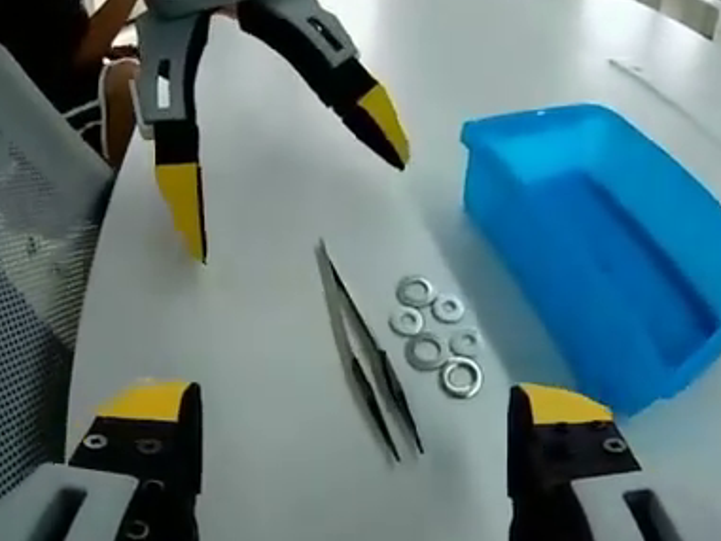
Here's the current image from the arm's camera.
When you look at this photo, can you tell me which of the two, the spot at 214,72 or the spot at 699,290, is positioned farther away from the camera that took it?
When the spot at 214,72 and the spot at 699,290 are compared by camera distance, the farther is the spot at 214,72.

Find the distance between the spot at 214,72 and the spot at 481,415. Use centimetres.
A string stretched from the spot at 214,72 to the spot at 481,415 would measure 42.1 cm.

Looking at this photo, what's the depth of the spot at 218,415, in centimetres?
In this image, the depth of the spot at 218,415 is roughly 15.7 cm.

